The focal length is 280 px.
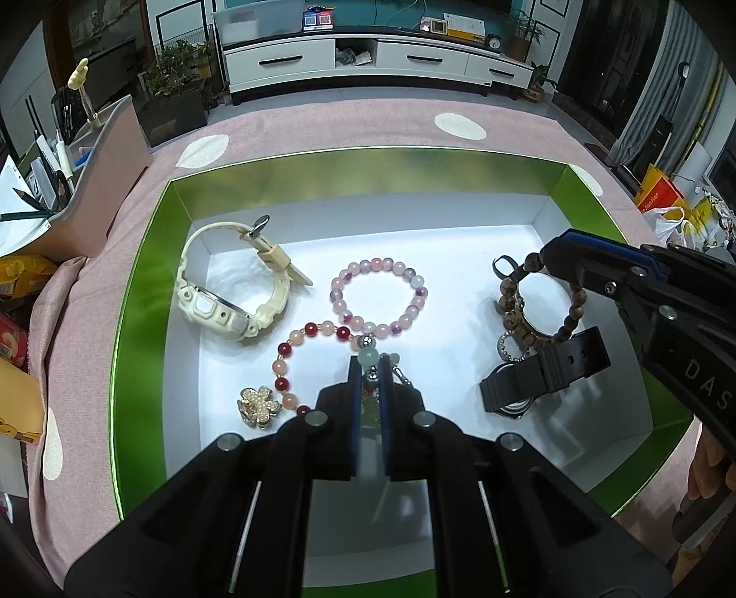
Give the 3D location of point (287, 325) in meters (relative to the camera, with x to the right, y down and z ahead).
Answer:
(-0.047, 0.020, 0.161)

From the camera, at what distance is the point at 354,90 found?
4.407 feet

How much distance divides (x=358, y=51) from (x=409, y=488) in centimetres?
186.7

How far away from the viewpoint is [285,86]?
49.28 inches

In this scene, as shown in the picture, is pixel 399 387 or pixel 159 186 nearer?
pixel 399 387

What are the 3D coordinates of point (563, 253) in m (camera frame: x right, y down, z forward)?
(0.086, -0.017, 0.102)

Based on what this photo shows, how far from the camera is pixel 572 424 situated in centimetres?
13.5

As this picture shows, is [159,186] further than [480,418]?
Yes

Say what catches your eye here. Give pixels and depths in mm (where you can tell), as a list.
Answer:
- green box (138,284): 95 mm
- red-and-pink bead bracelet (295,342)

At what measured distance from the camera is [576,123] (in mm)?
1663

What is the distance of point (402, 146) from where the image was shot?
141 mm

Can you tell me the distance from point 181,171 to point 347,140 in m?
0.185

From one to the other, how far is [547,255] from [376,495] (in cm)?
14.3

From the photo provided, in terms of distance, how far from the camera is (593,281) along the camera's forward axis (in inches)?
3.38

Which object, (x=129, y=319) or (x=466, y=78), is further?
(x=466, y=78)

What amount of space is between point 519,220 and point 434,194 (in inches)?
3.65

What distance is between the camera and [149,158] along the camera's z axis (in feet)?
0.828

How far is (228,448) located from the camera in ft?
0.204
